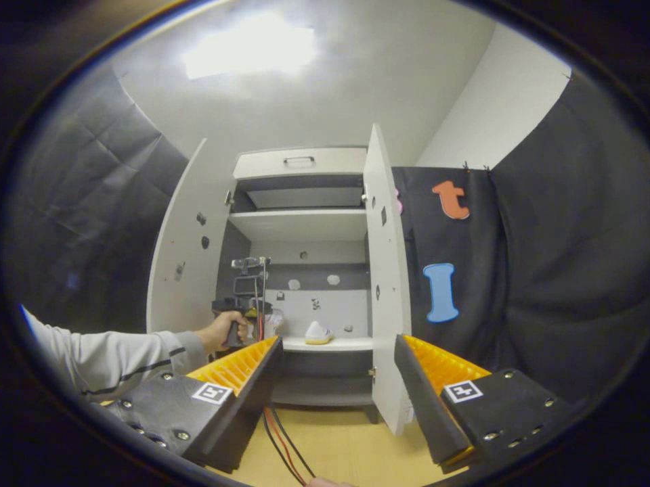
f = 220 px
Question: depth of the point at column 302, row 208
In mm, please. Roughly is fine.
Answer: 1047 mm

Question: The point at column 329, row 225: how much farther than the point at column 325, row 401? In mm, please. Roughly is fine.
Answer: 348 mm

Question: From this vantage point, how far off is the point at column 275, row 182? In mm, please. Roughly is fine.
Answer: 811 mm

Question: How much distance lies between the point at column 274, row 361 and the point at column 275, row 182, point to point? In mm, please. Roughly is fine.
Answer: 797 mm

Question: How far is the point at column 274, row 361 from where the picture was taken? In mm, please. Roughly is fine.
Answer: 119 mm

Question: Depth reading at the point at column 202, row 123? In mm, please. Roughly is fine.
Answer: 1798 mm

